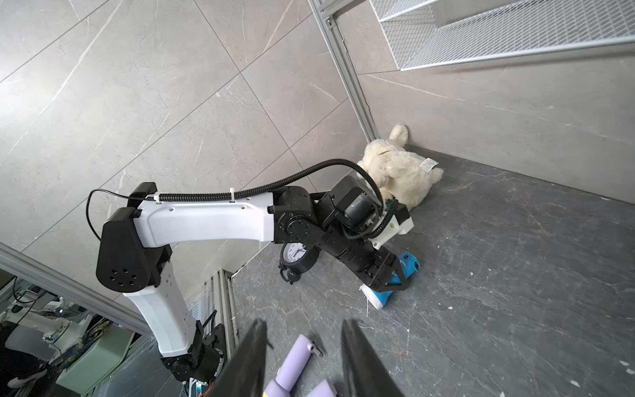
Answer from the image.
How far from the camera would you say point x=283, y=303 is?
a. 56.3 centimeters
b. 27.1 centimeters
a

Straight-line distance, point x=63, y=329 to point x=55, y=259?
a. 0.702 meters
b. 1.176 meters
a

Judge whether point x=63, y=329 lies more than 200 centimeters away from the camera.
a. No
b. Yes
a

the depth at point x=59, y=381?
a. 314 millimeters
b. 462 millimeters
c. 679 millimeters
c

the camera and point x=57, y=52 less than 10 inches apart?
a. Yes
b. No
b

